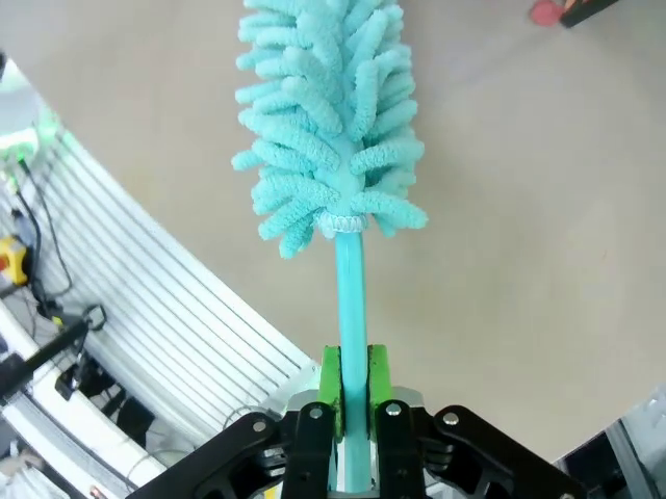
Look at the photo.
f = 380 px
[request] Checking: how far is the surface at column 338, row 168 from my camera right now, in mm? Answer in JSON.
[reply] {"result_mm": 113}
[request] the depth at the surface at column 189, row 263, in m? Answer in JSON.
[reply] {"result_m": 0.539}
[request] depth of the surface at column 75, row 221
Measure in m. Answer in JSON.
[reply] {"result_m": 0.560}
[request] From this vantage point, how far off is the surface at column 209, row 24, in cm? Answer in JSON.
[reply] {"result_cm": 27.9}
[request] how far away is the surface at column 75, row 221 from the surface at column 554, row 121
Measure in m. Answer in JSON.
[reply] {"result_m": 0.709}
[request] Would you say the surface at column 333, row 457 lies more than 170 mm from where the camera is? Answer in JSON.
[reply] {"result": false}
